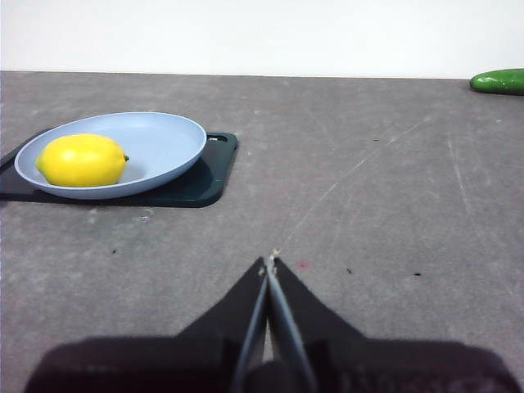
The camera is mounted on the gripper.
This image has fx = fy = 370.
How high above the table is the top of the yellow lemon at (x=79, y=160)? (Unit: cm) 6.3 cm
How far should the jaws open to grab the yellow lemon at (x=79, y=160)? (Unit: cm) 5.1 cm
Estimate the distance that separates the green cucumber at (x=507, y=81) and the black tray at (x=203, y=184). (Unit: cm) 54.6 cm
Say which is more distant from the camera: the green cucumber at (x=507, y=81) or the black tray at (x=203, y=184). The green cucumber
